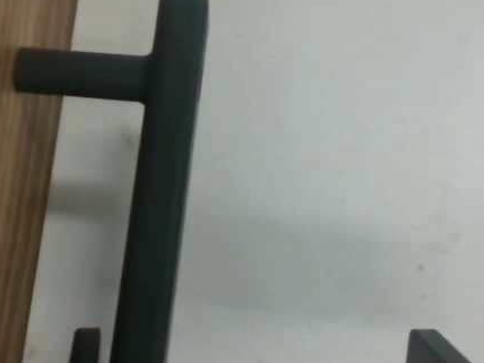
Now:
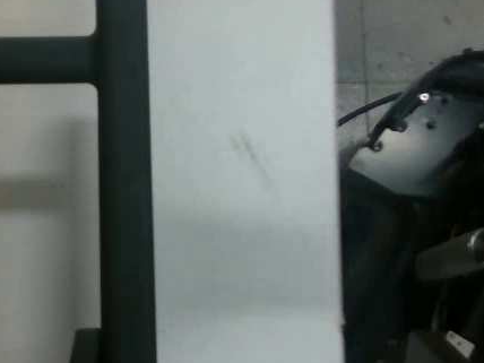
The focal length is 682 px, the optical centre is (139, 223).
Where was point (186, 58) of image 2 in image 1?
out of view
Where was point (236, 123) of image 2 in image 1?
out of view
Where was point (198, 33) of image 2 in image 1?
out of view
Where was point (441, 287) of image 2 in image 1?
out of view
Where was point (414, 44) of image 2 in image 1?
out of view
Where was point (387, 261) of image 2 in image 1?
out of view
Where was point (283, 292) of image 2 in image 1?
out of view
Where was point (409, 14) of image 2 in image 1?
out of view
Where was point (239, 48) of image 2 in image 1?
out of view
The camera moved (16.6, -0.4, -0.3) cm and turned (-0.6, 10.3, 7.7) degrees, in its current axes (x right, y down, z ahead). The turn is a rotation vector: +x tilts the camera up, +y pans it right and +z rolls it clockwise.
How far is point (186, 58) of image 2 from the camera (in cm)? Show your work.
Same point in image 1: out of view, so can't triangulate
Depth: about 27.4 cm
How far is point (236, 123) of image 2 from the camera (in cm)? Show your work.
Same point in image 1: out of view, so can't triangulate
Depth: about 27.1 cm
